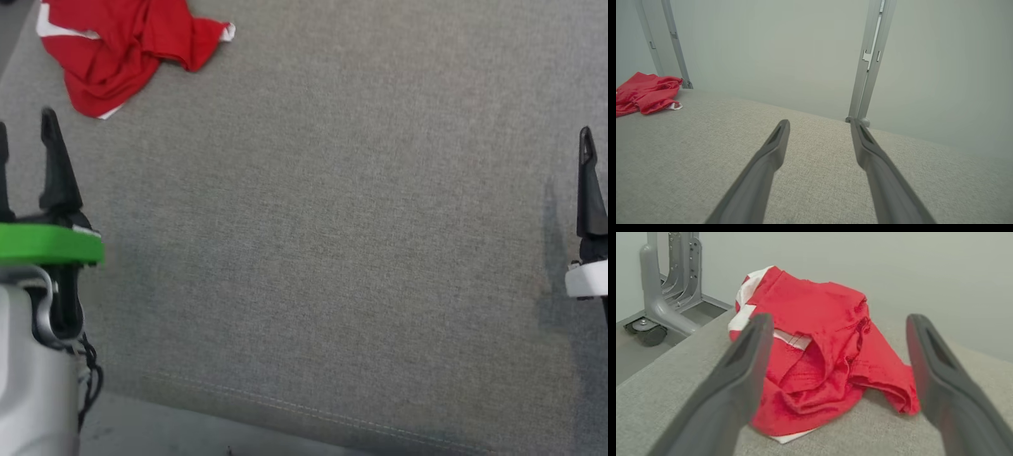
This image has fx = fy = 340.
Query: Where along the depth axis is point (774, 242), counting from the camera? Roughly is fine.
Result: roughly 0.70 m
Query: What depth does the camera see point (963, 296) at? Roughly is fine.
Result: roughly 0.62 m
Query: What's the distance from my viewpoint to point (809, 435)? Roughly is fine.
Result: roughly 0.27 m
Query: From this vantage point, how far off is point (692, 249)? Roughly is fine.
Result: roughly 0.78 m
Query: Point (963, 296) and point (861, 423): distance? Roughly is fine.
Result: roughly 0.45 m
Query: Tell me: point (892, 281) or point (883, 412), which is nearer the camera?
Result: point (883, 412)
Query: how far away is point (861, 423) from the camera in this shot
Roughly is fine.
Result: roughly 0.29 m
